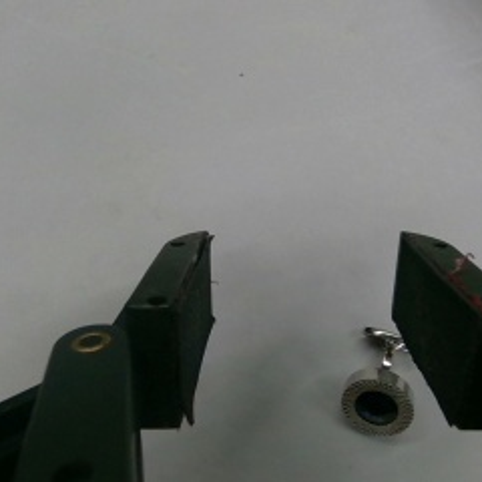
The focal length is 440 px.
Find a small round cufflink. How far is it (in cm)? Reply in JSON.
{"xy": [376, 402], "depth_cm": 11.4}
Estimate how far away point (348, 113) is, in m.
0.174
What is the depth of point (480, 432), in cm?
11.7
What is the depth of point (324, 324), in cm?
13.2
